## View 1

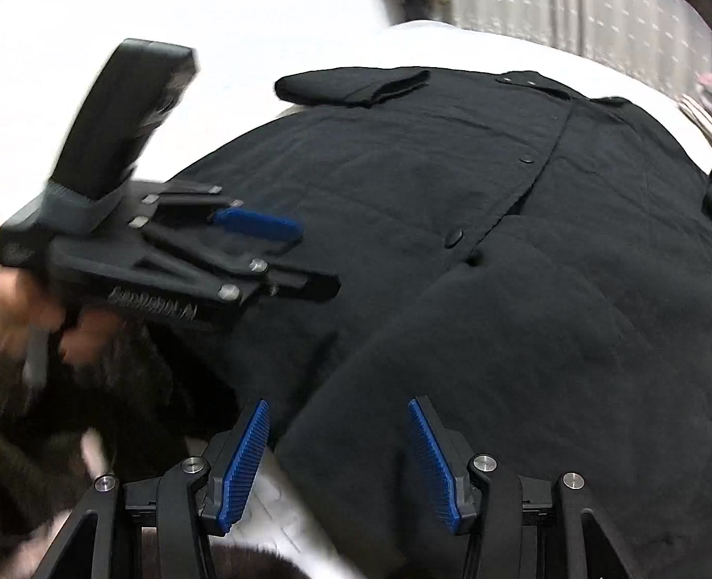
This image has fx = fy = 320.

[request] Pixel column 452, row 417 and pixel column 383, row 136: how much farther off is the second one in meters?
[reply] Around 0.172m deeper.
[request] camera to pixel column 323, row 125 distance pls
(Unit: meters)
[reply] Approximately 0.339m.
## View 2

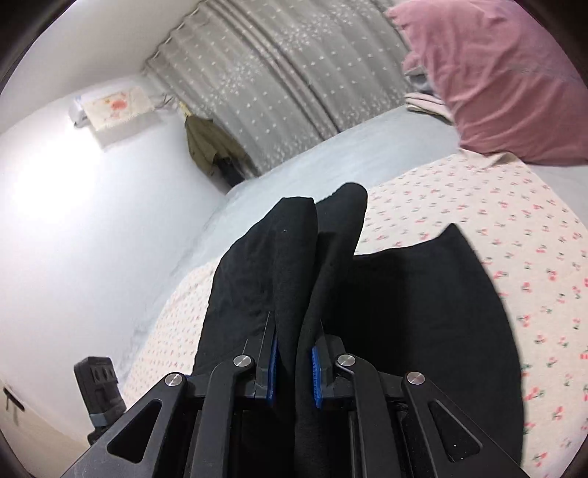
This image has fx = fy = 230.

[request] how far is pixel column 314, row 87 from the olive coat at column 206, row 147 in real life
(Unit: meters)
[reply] 1.179m or so.
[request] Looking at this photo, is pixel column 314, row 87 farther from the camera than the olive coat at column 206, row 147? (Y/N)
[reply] N
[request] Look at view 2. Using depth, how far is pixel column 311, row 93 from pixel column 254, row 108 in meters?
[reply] Best guess: 0.581m.
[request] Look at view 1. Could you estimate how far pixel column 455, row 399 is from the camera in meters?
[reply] Roughly 0.144m from the viewpoint.
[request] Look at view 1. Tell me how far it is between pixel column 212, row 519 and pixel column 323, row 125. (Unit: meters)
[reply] I'd say 0.379m.
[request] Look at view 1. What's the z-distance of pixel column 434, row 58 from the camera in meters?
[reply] About 0.617m.
